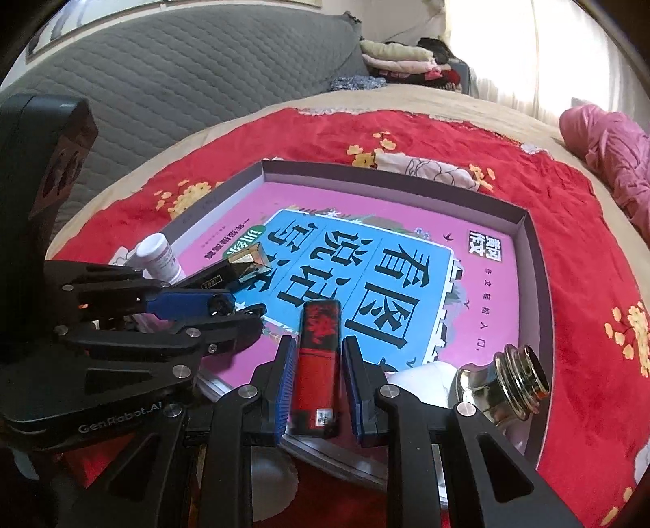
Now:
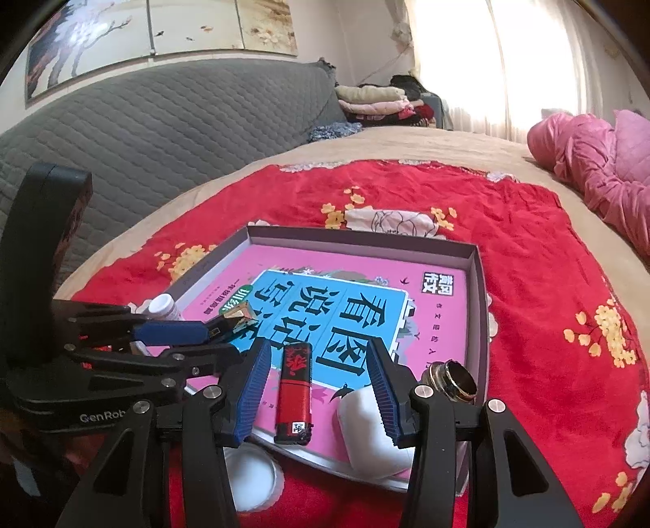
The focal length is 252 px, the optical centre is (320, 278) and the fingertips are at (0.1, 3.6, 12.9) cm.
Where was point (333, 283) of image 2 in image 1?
[365, 230]
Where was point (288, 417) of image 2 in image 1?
[311, 402]
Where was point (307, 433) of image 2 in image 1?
[335, 424]
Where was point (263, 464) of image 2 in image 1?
[275, 466]
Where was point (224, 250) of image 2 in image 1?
[233, 186]
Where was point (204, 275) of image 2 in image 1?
[208, 214]
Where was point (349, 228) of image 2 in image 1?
[382, 170]
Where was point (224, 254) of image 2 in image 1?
[233, 191]
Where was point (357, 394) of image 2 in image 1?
[404, 374]
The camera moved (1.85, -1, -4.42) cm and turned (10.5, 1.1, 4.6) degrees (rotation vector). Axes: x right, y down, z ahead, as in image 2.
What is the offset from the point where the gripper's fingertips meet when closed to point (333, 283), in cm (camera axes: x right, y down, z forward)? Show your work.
In image 1: (365, 230)
Lens distortion: small
With the camera's turn undone = (365, 230) rotated by (-10.5, -1.1, -4.6) degrees = (357, 274)
Shift in x = 357 - 333 = 24 px
Pixels from centre = 357 - 320 = 37 px
Depth = (focal length · move right - pixels from centre · move ahead) / shift = (252 · 1.85 - 37 · (-4.42)) / 24 = (466.2 - (-163.54)) / 24 = 629.74 / 24 = 26.2 cm
Right of the camera = (x - centre x) · depth / focal length = (333 - 320) · 26.2 / 252 = 1.4 cm
Down from the camera = (y - centre y) · depth / focal length = (283 - 278) · 26.2 / 252 = 0.5 cm
From the fingertips = (right, down, depth) - fingertips = (1.4, 0.5, 26.2) - (0.1, 3.6, 12.9) = (1.3, -3.1, 13.3) cm
Would the fingertips close on that exact spot? no
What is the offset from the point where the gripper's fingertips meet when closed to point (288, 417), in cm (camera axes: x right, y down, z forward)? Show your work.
In image 1: (311, 402)
Lens distortion: too large to triangulate
Estimated depth ≈ 13.8 cm
Right of the camera ≈ -2.0 cm
Down from the camera ≈ 8.6 cm
From the fingertips = (right, down, depth) - fingertips = (-2.0, 8.6, 13.8) - (0.1, 3.6, 12.9) = (-2.1, 5.0, 0.9) cm
Would the fingertips close on that exact spot? no
